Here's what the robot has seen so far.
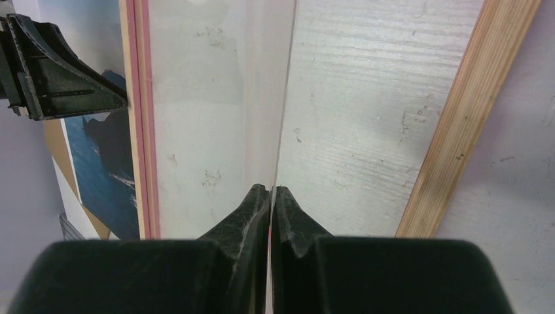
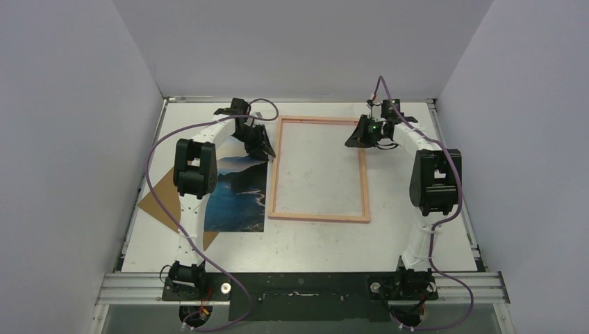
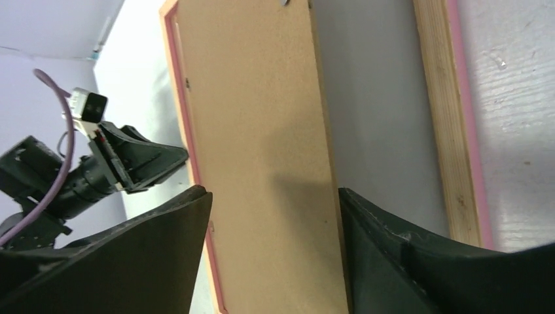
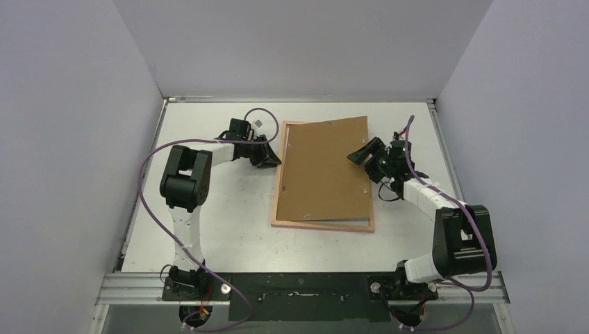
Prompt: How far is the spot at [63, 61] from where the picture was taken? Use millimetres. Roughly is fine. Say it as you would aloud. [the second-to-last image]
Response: seven hundred forty-nine millimetres

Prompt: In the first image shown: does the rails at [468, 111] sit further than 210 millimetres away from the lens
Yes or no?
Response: no

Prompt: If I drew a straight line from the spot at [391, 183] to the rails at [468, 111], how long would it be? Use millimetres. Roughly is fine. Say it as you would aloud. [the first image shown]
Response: sixty-two millimetres

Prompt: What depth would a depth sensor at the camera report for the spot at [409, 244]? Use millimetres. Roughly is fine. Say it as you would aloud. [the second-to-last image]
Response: seventy-one millimetres

